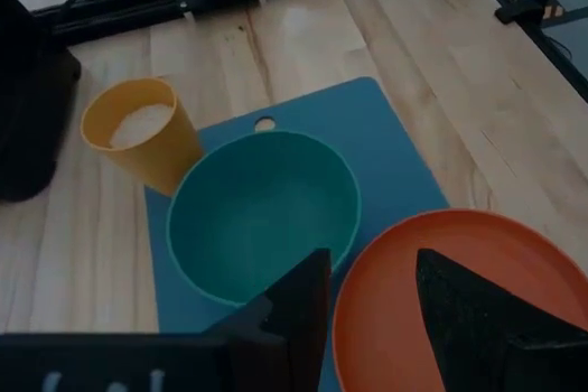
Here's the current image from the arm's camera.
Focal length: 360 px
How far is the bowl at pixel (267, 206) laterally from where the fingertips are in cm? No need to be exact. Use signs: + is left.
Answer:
9
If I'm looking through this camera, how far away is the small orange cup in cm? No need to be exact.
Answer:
30
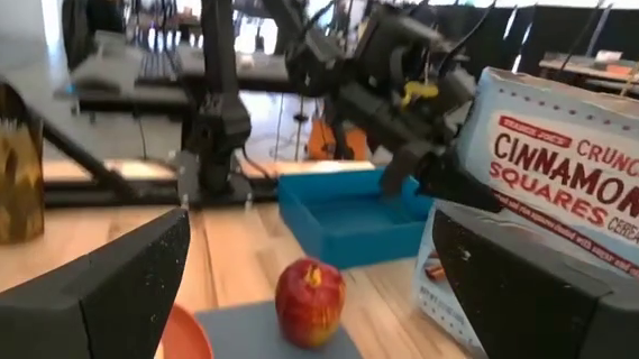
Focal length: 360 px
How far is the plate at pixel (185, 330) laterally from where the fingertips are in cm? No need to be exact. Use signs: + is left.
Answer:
11
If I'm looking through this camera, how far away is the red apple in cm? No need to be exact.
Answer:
35
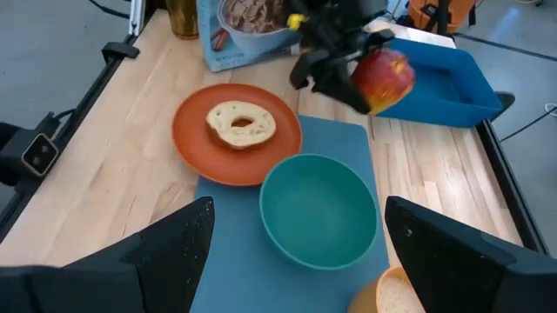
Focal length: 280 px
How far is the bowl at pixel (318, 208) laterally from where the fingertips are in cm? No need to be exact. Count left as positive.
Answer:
-5
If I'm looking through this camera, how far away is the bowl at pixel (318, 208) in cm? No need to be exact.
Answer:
40
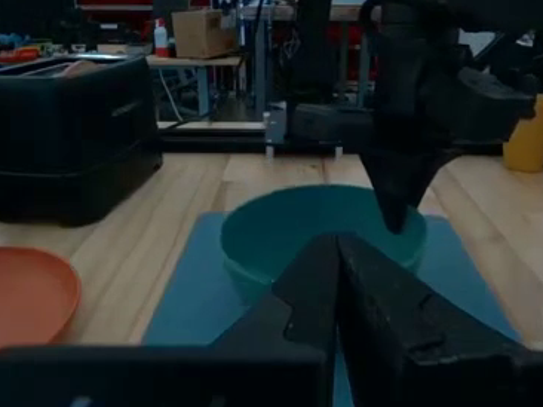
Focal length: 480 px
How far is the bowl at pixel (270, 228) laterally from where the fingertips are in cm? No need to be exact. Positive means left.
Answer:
3
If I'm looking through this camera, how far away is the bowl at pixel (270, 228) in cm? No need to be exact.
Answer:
42
